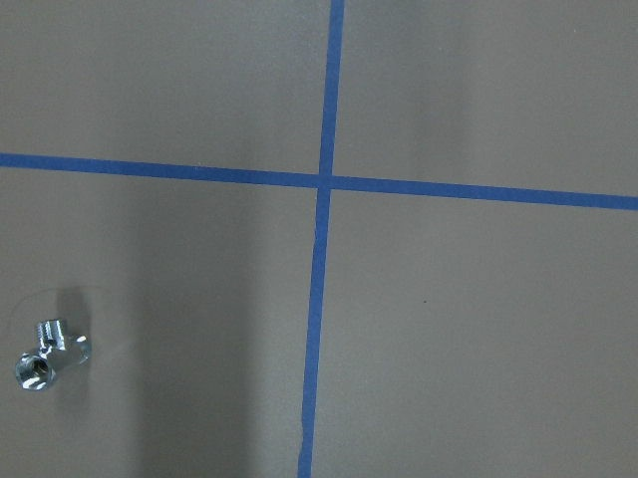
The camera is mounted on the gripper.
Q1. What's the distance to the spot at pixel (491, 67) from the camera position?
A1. about 34.6cm

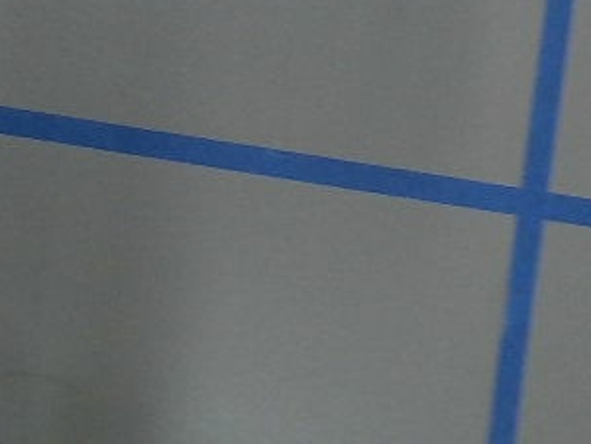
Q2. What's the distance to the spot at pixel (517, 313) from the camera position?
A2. about 34.5cm

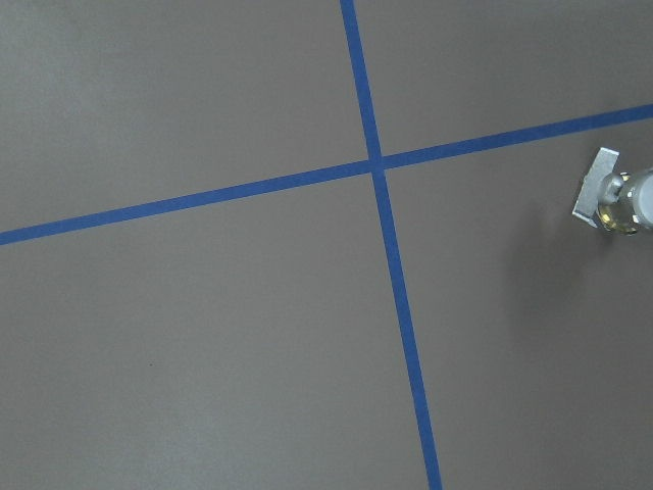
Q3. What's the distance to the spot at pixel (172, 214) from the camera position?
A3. about 38.0cm

